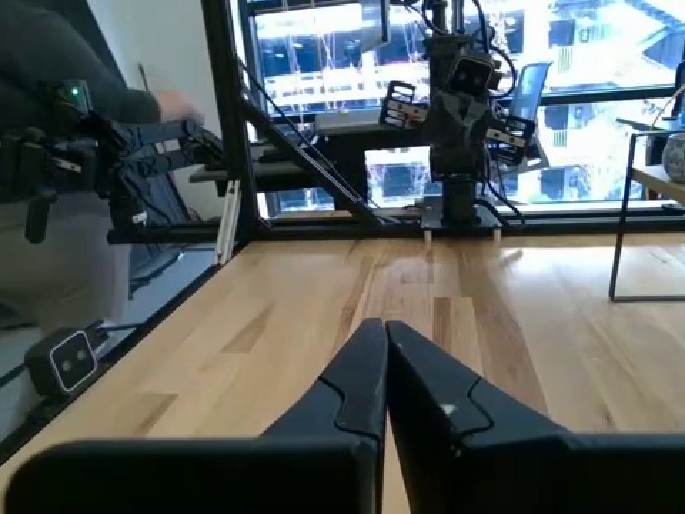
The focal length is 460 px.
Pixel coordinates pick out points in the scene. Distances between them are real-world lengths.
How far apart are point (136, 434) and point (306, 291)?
0.28 meters

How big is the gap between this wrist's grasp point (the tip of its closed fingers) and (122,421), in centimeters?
35.8

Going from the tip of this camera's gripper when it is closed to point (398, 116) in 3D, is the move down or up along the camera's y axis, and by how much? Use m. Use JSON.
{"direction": "up", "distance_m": 0.193}

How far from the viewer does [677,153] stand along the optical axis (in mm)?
376

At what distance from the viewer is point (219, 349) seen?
48.4 centimetres

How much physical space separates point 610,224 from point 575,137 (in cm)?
328.9

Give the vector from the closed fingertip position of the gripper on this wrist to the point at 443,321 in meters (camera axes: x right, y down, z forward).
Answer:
(0.097, 0.051, 0.391)

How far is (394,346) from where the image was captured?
0.09m

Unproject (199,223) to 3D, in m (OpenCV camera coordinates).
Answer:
(-0.277, -0.065, 0.896)

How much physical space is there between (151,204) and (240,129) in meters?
0.29

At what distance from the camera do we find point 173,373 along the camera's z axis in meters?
0.45

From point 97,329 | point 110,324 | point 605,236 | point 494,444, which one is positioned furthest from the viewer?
point 605,236

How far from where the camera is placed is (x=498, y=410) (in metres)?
0.06

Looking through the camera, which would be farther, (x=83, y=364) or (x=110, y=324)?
(x=110, y=324)

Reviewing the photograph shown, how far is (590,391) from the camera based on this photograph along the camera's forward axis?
1.215 feet

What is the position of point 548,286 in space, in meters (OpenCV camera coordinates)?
(0.250, 0.035, 0.556)

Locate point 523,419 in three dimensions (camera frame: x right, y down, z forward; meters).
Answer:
(0.024, 0.022, 0.061)

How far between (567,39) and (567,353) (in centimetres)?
377.8

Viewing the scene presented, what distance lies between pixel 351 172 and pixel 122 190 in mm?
555

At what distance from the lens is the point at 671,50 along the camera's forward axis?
10.804 feet

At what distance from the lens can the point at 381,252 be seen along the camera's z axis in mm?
713

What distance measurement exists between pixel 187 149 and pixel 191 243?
0.26 meters

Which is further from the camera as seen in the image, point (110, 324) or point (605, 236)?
point (605, 236)

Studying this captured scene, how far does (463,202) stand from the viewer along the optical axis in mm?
737

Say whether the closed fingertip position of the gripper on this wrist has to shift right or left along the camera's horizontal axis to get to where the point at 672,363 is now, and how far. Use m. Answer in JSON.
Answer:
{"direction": "right", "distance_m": 0.277}

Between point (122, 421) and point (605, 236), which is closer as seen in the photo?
point (122, 421)

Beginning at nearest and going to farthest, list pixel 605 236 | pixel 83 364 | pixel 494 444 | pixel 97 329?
pixel 494 444
pixel 83 364
pixel 97 329
pixel 605 236
